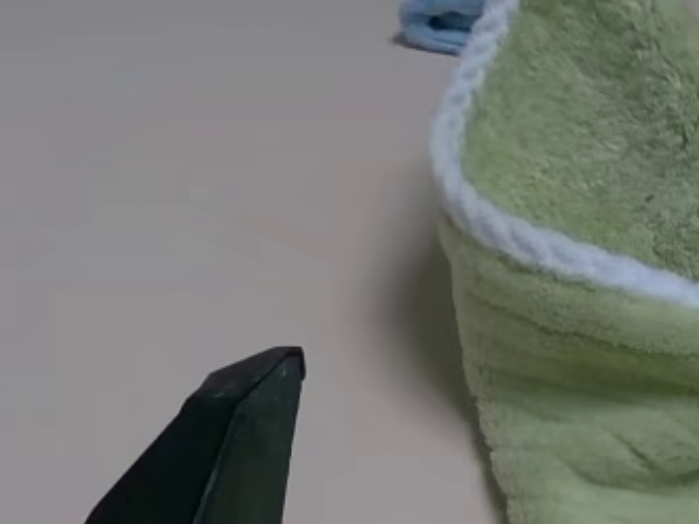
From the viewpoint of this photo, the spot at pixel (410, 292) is 323 mm away.
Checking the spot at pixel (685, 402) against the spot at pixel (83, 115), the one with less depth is the spot at pixel (685, 402).
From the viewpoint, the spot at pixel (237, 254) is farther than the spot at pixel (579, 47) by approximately 121 mm.
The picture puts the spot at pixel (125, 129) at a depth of 448 mm.
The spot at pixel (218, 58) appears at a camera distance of 531 mm.
